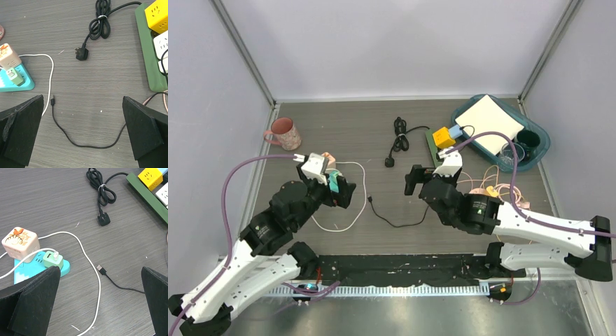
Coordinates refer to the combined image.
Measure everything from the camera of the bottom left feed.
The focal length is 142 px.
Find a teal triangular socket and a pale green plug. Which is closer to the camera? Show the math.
Teal triangular socket: pixel (64, 269), depth ≈ 35.5 cm
Pale green plug: pixel (52, 260), depth ≈ 31.3 cm
Comparison: 31.3 < 35.5
Closer to the camera: pale green plug
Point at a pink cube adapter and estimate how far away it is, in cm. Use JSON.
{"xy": [20, 243], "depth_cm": 30.5}
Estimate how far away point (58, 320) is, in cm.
34.0
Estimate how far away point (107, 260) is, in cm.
41.7
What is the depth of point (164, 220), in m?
0.470
